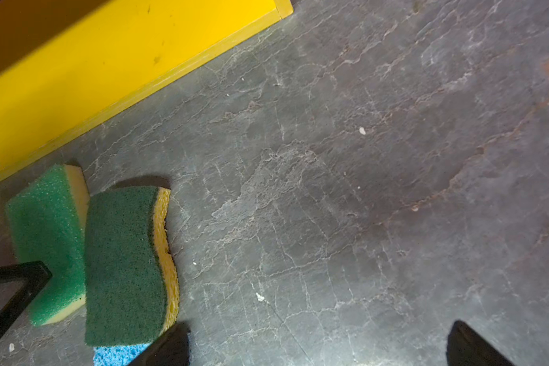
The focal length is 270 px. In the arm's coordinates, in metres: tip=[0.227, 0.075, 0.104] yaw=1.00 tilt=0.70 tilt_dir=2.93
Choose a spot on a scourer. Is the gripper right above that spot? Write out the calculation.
Scourer: pixel (46, 213)
Spot straight below the gripper: (349, 290)
Gap right in the image ≈ -0.264 m
Gap up in the image ≈ 0.056 m
Image right, in the arm's axes = (cos(yaw), sin(yaw)) = (cos(1.00), sin(1.00)) = (0.540, 0.841)
Image up, in the arm's axes = (-sin(yaw), cos(yaw)) = (-0.841, 0.540)
Move = gap right × image right + gap up × image up = -0.264 × (0.540, 0.841) + 0.056 × (-0.841, 0.540) = (-0.190, -0.192) m
New position = tip + move = (0.227, 0.075) + (-0.190, -0.192) = (0.037, -0.117) m
Distance to move = √((-0.190)² + (-0.192)²) = 0.270 m
Lined up (within 0.02 m)? 0.270 ≥ 0.02, so no
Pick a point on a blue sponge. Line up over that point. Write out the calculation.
Blue sponge: pixel (112, 358)
Spot straight below the gripper: (349, 290)
Gap right in the image ≈ -0.179 m
Gap up in the image ≈ -0.050 m
Image right, in the arm's axes = (cos(yaw), sin(yaw)) = (cos(1.00), sin(1.00)) = (0.540, 0.841)
Image up, in the arm's axes = (-sin(yaw), cos(yaw)) = (-0.841, 0.540)
Move = gap right × image right + gap up × image up = -0.179 × (0.540, 0.841) + (-0.050) × (-0.841, 0.540) = (-0.055, -0.178) m
New position = tip + move = (0.227, 0.075) + (-0.055, -0.178) = (0.172, -0.103) m
Distance to move = √((-0.055)² + (-0.178)²) = 0.186 m
Lined up before the move (within 0.02 m)? 0.186 ≥ 0.02, so no
